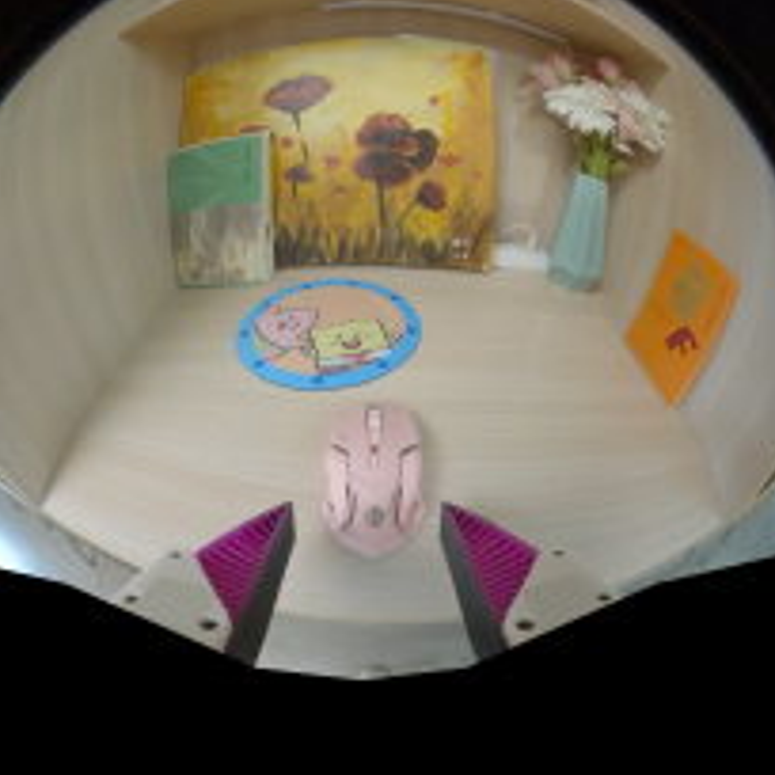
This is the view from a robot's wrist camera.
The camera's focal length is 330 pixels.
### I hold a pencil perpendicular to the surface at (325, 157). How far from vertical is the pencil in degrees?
78

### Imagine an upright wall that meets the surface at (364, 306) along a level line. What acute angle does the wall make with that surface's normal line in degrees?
1

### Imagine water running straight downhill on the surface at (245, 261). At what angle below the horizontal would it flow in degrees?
76

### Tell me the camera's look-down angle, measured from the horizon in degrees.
45

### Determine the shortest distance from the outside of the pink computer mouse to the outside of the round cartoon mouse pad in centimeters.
6.2

